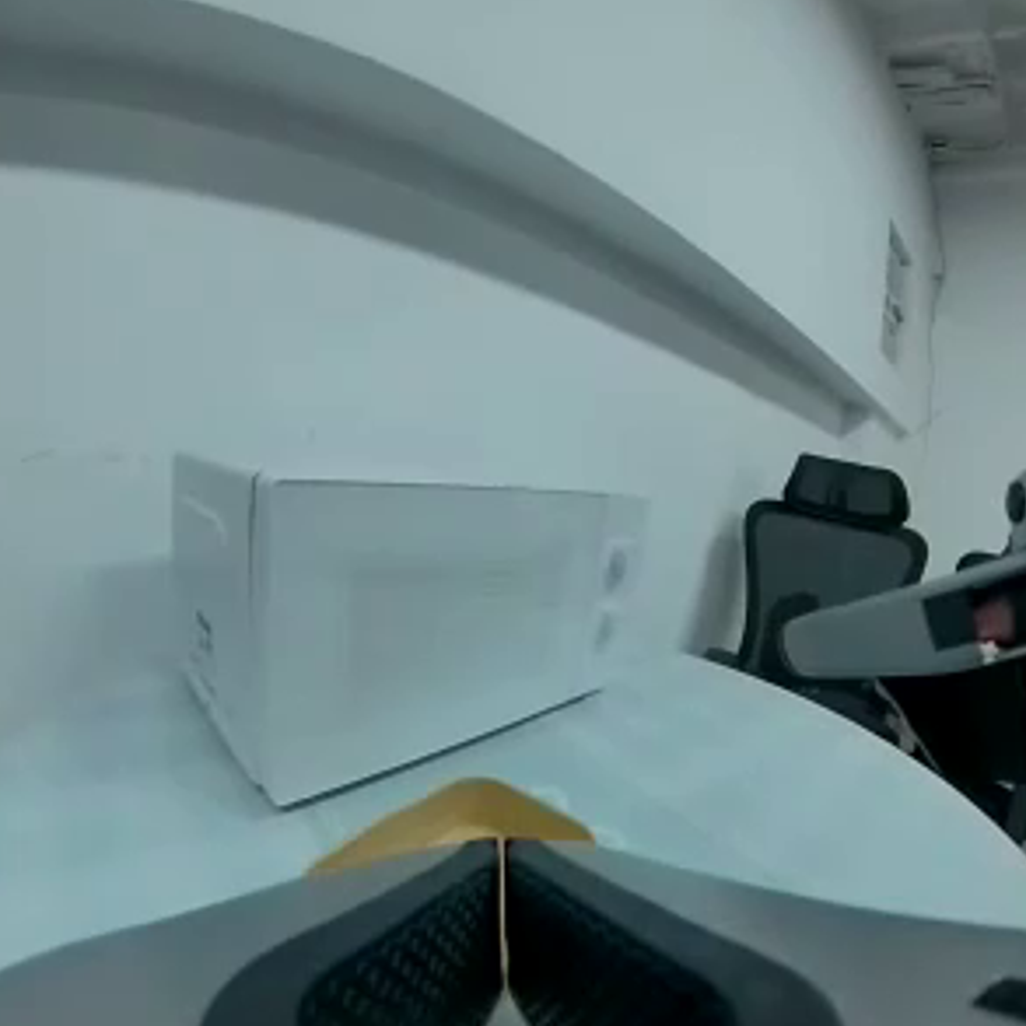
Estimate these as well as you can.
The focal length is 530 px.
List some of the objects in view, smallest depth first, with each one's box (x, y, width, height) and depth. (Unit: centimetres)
yellow object: [308, 777, 284, 98]; 35.6 cm
white box: [172, 455, 472, 350]; 36.7 cm
black office chair: [711, 455, 217, 280]; 128.2 cm

